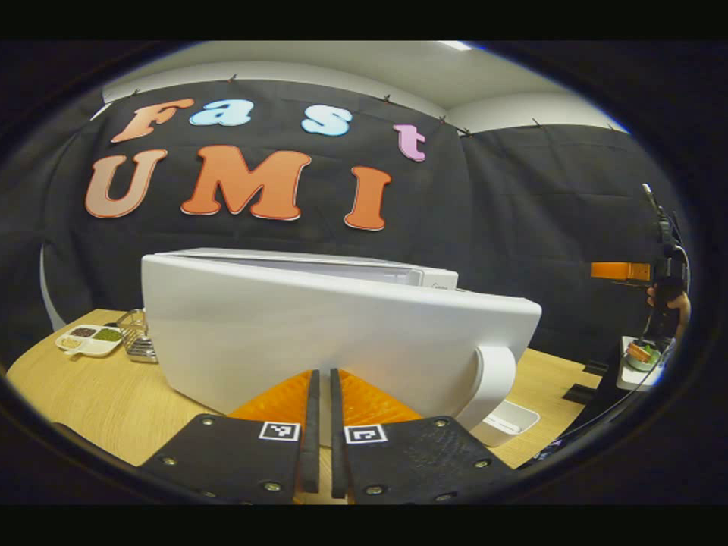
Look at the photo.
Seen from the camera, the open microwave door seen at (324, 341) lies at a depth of 156 millimeters.
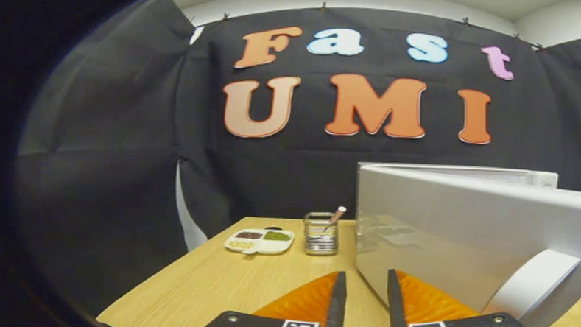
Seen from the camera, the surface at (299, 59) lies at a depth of 906 millimeters.
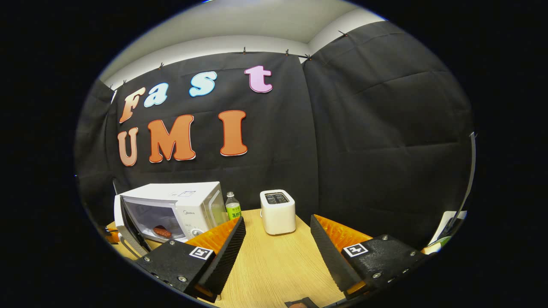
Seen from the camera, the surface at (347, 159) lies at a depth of 703 millimeters.
